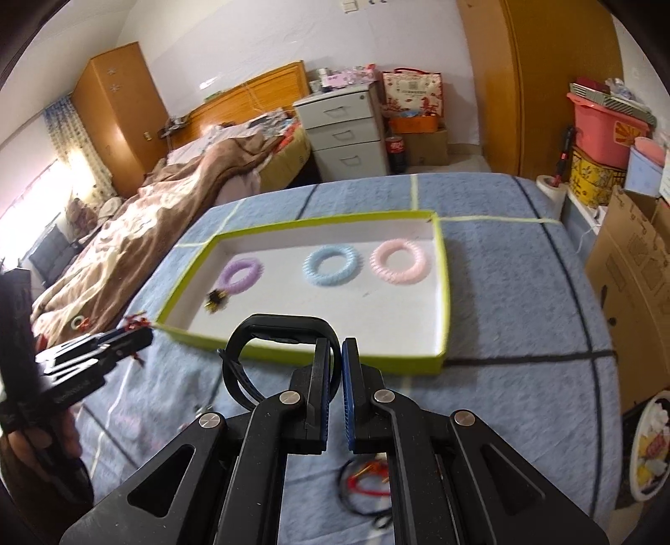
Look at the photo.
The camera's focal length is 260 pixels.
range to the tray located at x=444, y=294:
16.4 cm
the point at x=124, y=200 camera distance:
184.7 cm
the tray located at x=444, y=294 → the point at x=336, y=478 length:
14.1 cm
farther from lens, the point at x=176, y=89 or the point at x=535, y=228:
The point at x=176, y=89
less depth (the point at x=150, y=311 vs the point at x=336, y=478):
The point at x=336, y=478
